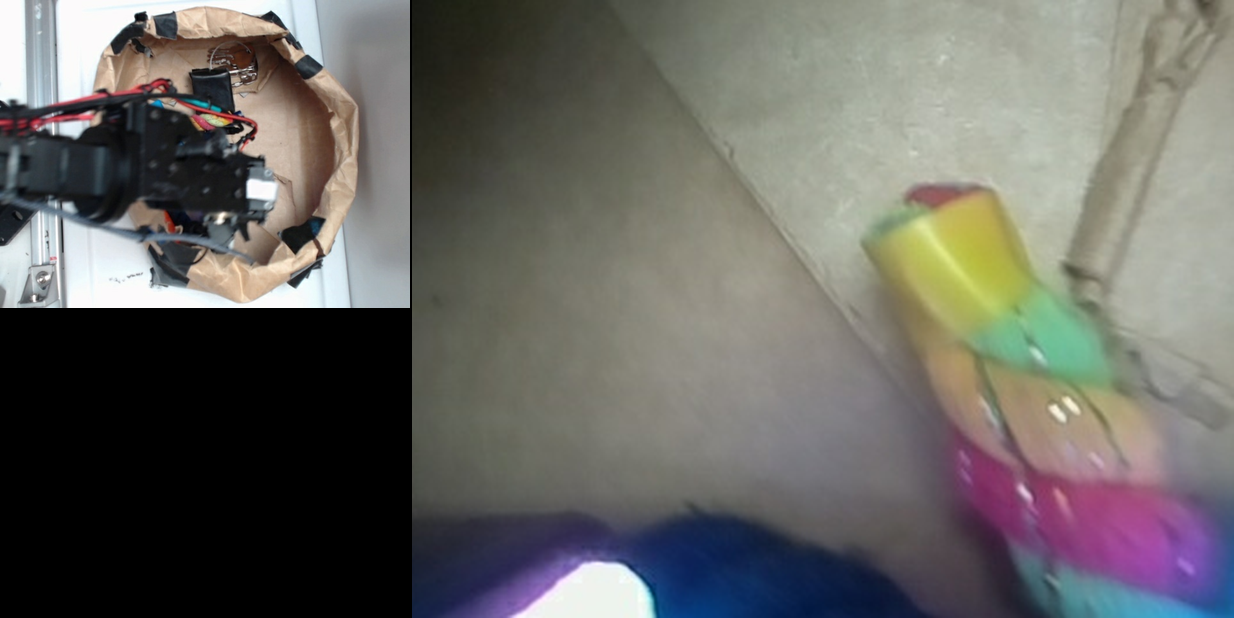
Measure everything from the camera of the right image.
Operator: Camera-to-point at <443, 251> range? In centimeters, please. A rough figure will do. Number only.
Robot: 11
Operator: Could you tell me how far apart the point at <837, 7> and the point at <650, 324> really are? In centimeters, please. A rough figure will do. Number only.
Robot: 5
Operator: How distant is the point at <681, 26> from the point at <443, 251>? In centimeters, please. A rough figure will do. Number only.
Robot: 4
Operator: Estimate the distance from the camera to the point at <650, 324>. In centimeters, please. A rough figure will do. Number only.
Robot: 10
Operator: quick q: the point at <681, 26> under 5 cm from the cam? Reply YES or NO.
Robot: NO
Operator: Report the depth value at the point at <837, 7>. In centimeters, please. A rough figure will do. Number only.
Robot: 10
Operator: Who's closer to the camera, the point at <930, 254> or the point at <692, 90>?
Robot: point at <930, 254>
